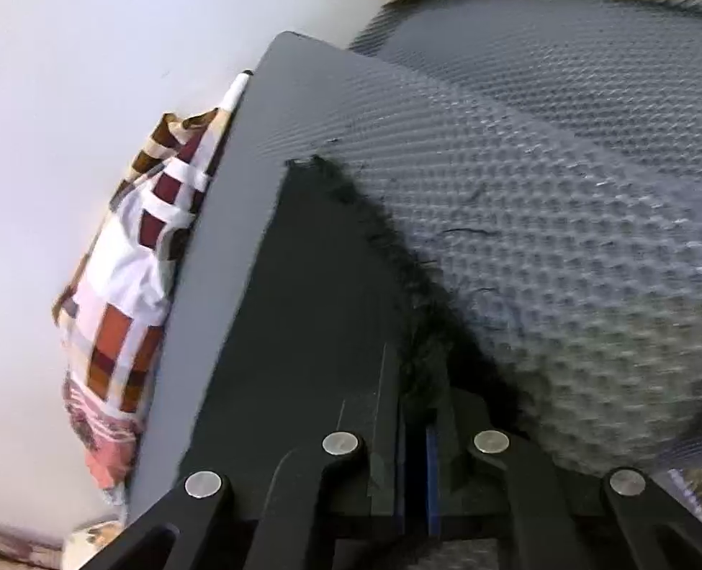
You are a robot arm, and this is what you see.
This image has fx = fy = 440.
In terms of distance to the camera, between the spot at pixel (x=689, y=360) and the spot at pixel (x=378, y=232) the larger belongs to the spot at pixel (x=378, y=232).
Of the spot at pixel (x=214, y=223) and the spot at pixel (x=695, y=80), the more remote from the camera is the spot at pixel (x=214, y=223).
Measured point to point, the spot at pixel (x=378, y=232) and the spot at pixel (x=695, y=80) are 169 millimetres apart.
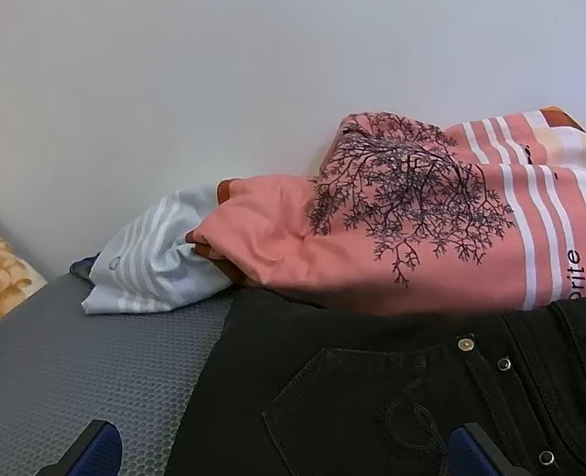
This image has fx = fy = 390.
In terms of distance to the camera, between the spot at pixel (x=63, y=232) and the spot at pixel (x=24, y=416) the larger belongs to the spot at pixel (x=63, y=232).
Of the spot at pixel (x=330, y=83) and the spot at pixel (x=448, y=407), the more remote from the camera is the spot at pixel (x=330, y=83).
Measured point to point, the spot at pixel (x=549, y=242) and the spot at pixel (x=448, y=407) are 168 millimetres apart.
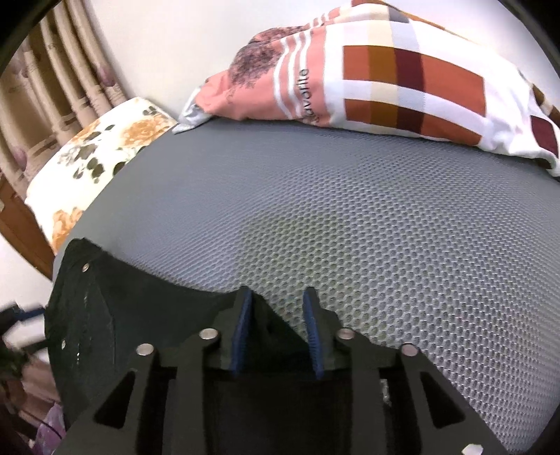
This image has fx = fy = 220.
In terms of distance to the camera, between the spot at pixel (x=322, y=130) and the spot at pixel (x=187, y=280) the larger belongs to the spot at pixel (x=322, y=130).
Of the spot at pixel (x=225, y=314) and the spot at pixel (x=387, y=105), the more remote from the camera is the spot at pixel (x=387, y=105).
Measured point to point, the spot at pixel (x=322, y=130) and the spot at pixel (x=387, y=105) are 103 millimetres apart.
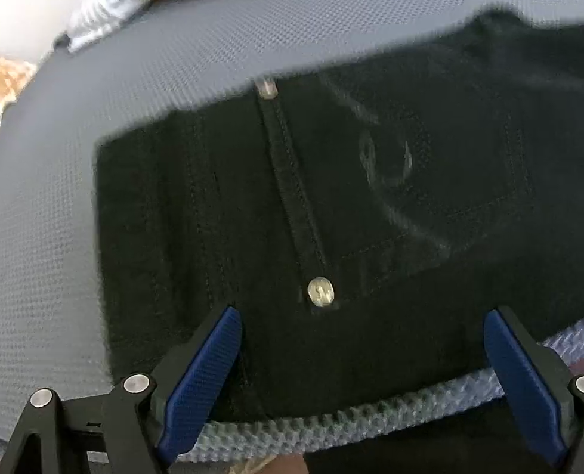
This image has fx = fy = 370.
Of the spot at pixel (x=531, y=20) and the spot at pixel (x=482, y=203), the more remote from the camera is the spot at pixel (x=531, y=20).
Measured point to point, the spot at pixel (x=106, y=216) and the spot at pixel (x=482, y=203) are 180 millimetres apart.
